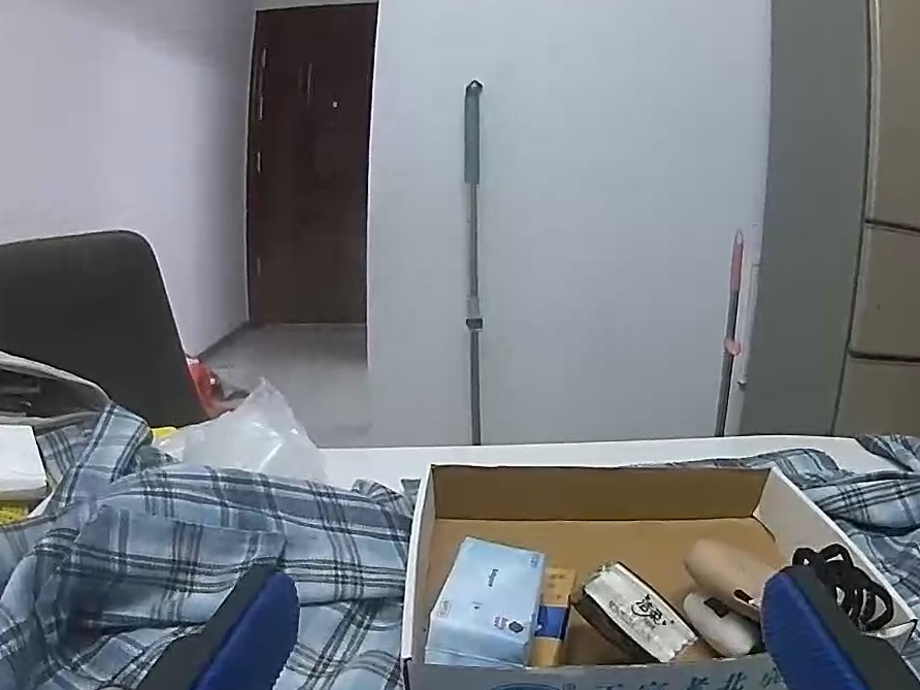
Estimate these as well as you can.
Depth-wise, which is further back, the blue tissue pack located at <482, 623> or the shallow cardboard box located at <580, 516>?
The shallow cardboard box, I'd say.
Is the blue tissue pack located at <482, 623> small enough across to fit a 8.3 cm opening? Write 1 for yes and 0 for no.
1
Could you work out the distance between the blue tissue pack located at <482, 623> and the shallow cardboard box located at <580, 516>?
Estimated: 0.179 m.
